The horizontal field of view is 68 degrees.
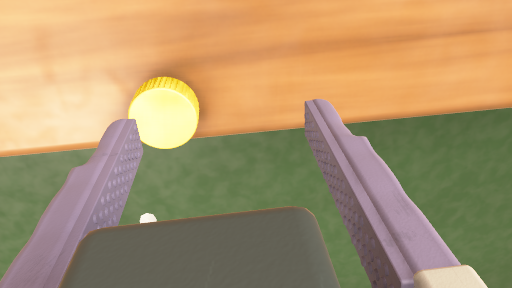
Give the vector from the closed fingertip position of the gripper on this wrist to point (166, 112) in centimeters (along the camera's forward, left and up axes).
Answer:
(1.8, 2.9, 0.8)

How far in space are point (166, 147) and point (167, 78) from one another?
35 millimetres

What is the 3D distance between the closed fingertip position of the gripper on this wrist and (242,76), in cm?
4.0

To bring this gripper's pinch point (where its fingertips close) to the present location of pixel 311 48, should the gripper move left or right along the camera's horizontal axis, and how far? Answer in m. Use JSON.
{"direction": "right", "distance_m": 0.043}

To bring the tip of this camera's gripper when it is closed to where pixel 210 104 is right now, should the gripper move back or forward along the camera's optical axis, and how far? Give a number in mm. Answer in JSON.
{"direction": "forward", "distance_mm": 35}

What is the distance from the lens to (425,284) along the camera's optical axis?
7.5 cm

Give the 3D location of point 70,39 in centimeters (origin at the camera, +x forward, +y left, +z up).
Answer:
(18.0, 8.8, 4.9)

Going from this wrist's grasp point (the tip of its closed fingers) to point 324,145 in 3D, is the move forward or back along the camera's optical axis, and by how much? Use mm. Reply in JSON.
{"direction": "back", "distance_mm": 33}

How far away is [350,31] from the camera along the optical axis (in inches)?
7.47

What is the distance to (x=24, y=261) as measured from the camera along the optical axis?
90 millimetres

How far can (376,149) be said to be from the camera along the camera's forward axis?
1.133 m

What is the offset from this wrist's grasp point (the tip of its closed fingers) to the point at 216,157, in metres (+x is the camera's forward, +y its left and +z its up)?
(0.930, 0.099, -0.047)

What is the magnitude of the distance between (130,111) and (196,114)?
0.103 ft

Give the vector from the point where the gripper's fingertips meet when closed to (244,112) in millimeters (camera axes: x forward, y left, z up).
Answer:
(39, -8, 9)

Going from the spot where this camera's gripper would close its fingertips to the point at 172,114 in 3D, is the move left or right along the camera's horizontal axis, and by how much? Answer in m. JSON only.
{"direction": "left", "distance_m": 0.026}

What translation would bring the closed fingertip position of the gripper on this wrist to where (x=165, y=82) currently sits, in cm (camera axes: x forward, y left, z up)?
(1.8, 3.0, 2.2)

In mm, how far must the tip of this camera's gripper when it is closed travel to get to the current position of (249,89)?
40

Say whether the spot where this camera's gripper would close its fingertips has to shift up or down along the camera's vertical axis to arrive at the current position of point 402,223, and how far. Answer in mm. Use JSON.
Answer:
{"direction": "down", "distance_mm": 27}

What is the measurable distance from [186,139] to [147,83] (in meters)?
0.034

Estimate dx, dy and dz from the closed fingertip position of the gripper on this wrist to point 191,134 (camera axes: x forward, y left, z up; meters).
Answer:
(0.025, 0.018, -0.003)
